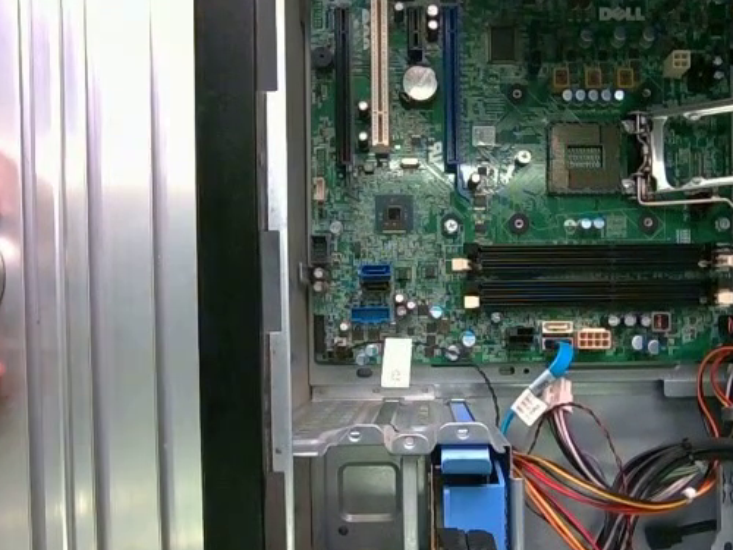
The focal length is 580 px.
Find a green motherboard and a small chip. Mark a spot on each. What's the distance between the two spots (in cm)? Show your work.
Green motherboard: at (478, 229), depth ~ 33.2 cm
Small chip: at (502, 46), depth ~ 33.3 cm
Difference in the image plane ~ 10.7 cm
Depth difference = 33.3 - 33.2 = 0.1 cm
Total distance = sqrt(difference in the image plane**2 + depth difference**2) = sqrt(10.7**2 + 0.1**2) = 10.7 cm
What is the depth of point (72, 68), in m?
0.350
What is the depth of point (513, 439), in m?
0.344
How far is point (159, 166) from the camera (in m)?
0.351
